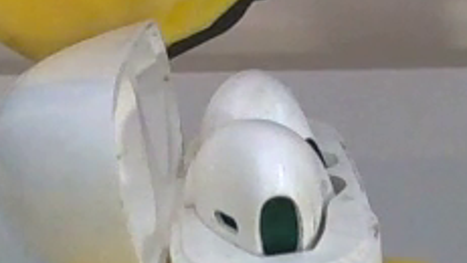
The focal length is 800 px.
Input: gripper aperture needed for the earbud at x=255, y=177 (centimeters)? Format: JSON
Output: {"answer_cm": 1.3}
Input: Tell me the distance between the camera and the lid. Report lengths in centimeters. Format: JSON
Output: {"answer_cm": 7.0}
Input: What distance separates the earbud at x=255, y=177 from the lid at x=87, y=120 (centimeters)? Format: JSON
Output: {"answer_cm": 1.6}
